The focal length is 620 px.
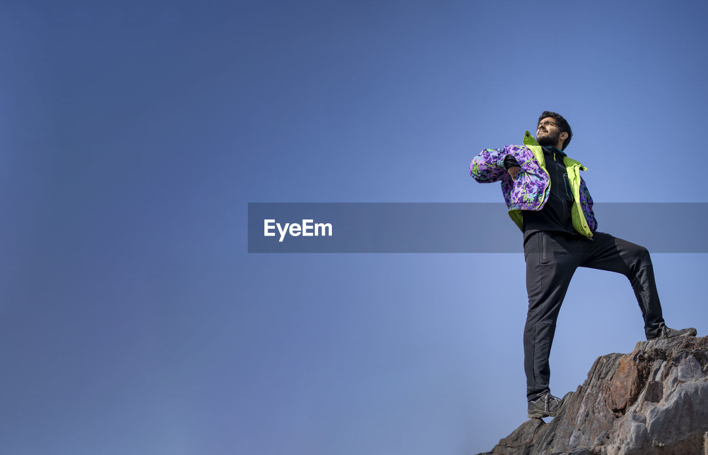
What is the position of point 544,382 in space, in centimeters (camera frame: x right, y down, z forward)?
(195, 159, 638)

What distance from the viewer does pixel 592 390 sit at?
610 cm

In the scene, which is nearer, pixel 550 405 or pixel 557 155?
pixel 550 405

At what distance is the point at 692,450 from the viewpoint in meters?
5.57

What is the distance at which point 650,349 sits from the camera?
632cm

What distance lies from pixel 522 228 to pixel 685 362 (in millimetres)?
2140

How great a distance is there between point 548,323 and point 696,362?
4.61ft

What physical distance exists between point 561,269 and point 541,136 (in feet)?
5.92

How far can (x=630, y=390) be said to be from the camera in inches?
230

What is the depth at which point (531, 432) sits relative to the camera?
20.7 feet

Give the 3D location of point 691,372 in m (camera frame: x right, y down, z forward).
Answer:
(3.25, 1.39, 5.98)

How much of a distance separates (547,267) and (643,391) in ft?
4.99

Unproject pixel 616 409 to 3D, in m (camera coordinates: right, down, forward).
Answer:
(2.45, 1.71, 5.81)

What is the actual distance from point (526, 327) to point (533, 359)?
0.36 metres

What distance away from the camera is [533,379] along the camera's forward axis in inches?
253

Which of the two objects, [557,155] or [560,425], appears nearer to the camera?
[560,425]

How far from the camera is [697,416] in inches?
223

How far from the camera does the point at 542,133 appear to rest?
7539 millimetres

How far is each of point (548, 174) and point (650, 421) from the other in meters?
2.68

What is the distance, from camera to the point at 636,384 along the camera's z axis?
5.87 metres
